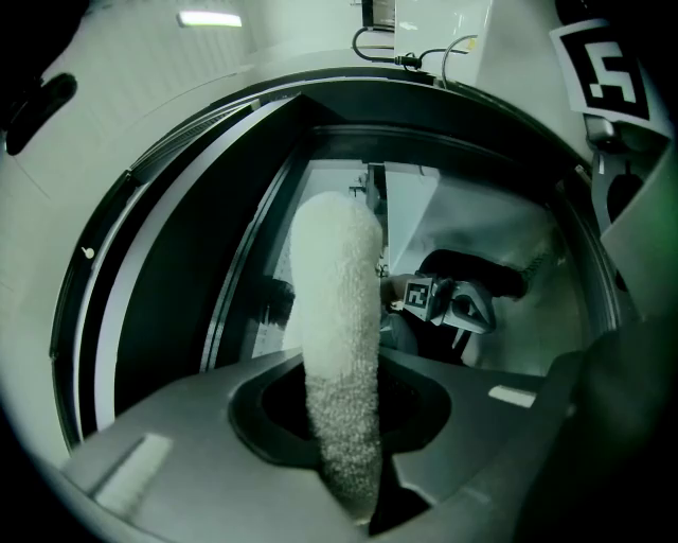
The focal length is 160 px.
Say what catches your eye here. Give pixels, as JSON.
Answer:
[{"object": "cloth", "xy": [337, 329]}]

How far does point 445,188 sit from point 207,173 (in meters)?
0.542

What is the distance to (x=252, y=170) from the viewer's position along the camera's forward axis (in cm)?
16.7

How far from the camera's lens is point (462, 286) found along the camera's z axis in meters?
0.276

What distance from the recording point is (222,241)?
0.144 m

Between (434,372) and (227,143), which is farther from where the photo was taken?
(227,143)

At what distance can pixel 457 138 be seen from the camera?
10.01 inches

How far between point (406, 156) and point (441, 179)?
0.451 feet

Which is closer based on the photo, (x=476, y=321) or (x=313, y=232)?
(x=313, y=232)

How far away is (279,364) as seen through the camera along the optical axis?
0.209ft

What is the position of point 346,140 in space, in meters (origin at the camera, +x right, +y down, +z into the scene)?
(0.017, -0.298, 0.313)

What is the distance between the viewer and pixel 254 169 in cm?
17.1

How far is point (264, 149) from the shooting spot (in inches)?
6.98

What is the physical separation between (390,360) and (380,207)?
4.948ft

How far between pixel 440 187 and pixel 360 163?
0.806ft

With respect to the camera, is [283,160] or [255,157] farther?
[283,160]

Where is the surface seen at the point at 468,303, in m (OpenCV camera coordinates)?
(0.256, 0.070, 0.264)

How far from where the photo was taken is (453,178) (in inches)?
14.15
